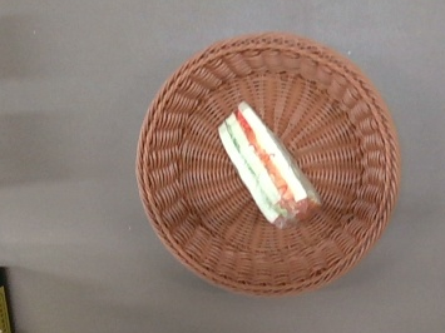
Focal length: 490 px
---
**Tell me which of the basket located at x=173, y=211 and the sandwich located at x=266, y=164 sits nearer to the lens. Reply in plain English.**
The sandwich sits closer.

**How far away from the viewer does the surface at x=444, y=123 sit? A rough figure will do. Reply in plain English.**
It's about 56 centimeters away.

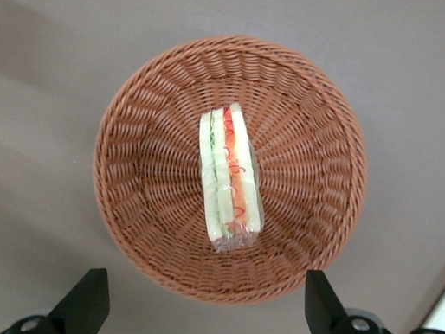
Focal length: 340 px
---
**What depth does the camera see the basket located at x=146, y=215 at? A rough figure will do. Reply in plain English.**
About 41 centimeters.

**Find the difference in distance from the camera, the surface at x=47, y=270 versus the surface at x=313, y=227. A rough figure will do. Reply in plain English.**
7 centimeters behind.

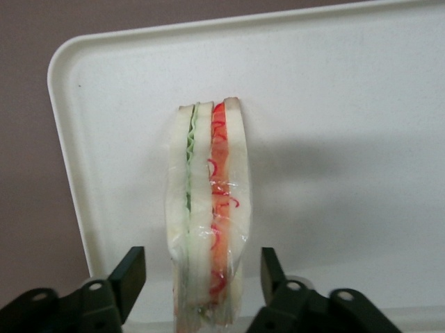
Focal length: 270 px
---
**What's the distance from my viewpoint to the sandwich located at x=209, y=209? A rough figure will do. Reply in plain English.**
The sandwich located at x=209, y=209 sits about 15 centimeters away.

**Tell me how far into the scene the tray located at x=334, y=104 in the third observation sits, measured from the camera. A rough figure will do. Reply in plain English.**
Close to 20 centimeters.

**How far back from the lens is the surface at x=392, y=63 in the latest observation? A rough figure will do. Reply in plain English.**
About 20 centimeters.

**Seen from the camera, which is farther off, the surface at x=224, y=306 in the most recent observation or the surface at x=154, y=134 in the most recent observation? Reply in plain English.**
The surface at x=154, y=134 in the most recent observation, I'd say.

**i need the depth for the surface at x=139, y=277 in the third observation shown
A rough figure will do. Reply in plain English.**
About 14 centimeters from the camera.

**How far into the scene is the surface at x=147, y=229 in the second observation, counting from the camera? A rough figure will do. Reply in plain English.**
I'd estimate 41 centimeters.

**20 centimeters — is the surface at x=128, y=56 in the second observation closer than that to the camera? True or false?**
False

